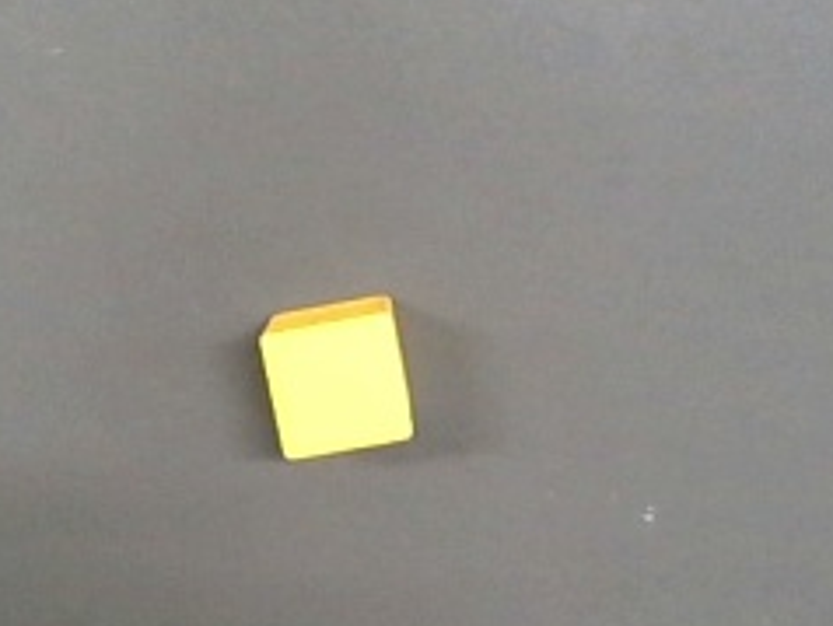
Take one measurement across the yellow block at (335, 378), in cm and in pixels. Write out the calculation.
Physical size ~ 5.0 cm
Edge pixels: (272, 390), (403, 366)
Size in pixels = sqrt((403 - 272)**2 + (390 - 366)**2) = 133 px
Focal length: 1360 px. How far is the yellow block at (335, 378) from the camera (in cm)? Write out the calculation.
Depth = focal length * physical size / size in pixels = 1360 * 5.0 / 133 = 51.1 cm
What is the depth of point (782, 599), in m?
0.570
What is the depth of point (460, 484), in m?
0.569
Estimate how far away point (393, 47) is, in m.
0.537
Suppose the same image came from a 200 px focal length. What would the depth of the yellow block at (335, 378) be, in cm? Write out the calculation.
Depth = focal length * physical size / size in pixels = 200 * 5.0 / 133 = 7.5 cm
